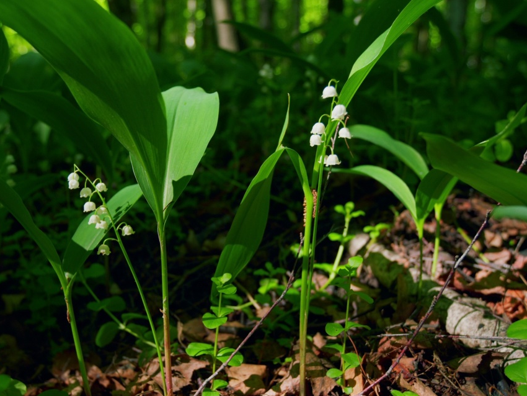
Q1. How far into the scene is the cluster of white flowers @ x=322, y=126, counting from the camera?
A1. 34.8 cm or so.

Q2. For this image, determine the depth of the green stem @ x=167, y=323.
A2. About 37.3 cm from the camera.

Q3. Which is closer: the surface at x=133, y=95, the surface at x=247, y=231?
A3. The surface at x=133, y=95 is in front.

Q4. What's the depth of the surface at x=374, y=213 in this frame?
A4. Somewhere near 65.1 cm.

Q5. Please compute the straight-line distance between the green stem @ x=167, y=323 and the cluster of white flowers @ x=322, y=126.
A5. About 16.7 cm apart.

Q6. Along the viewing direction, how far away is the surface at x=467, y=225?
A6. Maybe 61.7 cm.

